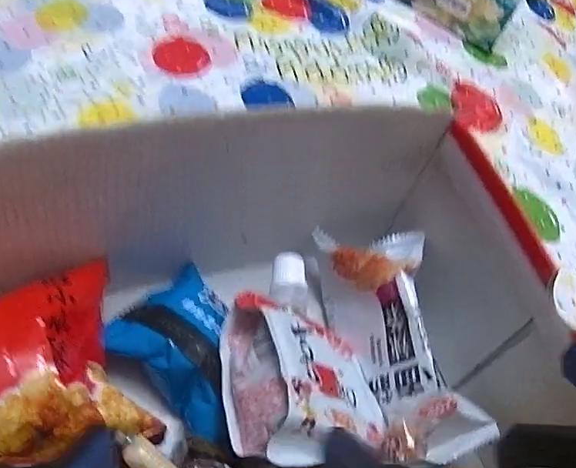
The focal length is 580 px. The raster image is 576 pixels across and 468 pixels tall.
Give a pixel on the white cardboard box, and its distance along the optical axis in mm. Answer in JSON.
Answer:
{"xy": [157, 181], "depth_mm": 230}

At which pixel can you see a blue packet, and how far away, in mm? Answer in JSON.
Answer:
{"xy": [172, 342], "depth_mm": 236}

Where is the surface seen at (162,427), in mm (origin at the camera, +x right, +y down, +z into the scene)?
(-49, 76, 212)

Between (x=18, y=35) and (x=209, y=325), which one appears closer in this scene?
(x=209, y=325)

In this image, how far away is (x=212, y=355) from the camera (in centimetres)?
23.6

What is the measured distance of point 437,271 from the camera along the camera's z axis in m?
0.297

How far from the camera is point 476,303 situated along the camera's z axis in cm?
27.1

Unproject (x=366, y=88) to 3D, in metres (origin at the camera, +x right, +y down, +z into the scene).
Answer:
(0.063, -0.116, 0.445)

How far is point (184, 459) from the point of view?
205mm

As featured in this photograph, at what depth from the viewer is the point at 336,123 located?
245 millimetres

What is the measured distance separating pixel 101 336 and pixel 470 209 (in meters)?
0.179

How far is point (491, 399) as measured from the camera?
26.8cm

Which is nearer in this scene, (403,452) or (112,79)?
(403,452)

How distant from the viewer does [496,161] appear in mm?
435

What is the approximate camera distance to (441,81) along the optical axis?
1.524 ft

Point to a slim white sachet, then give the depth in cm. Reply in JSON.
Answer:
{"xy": [394, 350], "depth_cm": 25.6}

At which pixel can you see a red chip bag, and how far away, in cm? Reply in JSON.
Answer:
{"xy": [18, 366], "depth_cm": 17.9}

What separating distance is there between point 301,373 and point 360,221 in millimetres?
120

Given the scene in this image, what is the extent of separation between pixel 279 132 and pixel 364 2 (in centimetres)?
36.5

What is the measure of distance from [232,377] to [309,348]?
0.036 metres

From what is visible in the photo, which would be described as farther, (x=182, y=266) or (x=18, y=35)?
(x=18, y=35)
